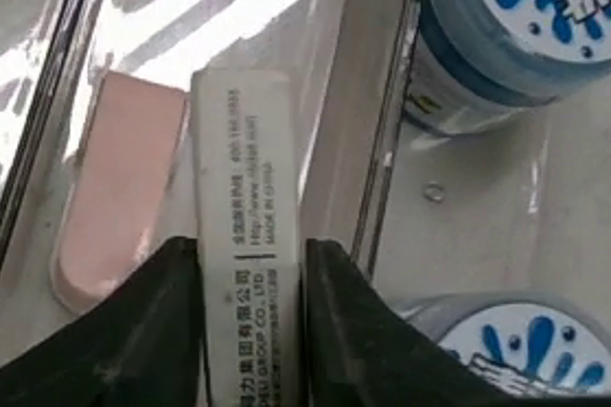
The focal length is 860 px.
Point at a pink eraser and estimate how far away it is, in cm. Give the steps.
Position in the image: (119, 182)
Endpoints: (72, 184), (163, 209)
Apparent size = sqrt((163 - 72)^2 + (209 - 184)^2) = 94 px
Physical size ≈ 2.3 cm
Depth = focal length * physical size / apparent size = 860 * 2.3 / 94 = 21.0 cm
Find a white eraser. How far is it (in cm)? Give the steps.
Position in the image: (244, 171)
Endpoints: (200, 249), (299, 245)
Apparent size = sqrt((299 - 200)^2 + (249 - 245)^2) = 99 px
Physical size ≈ 1.6 cm
Depth = focal length * physical size / apparent size = 860 * 1.6 / 99 = 13.9 cm
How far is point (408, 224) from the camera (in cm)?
27.0
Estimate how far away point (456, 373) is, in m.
0.087
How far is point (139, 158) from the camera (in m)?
0.215
